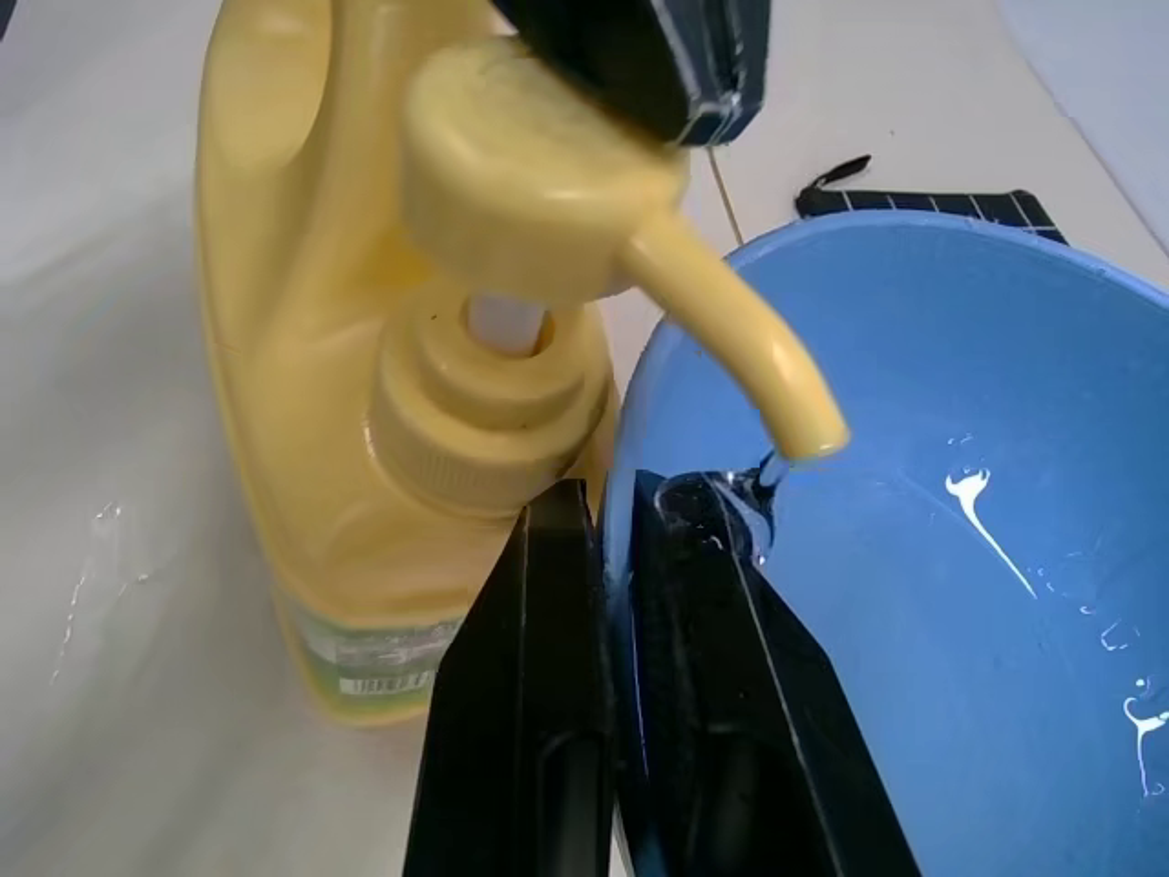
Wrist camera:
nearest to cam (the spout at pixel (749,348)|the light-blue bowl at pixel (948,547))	spout
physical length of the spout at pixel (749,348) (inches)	1.1
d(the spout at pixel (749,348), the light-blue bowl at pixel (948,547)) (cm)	10.8
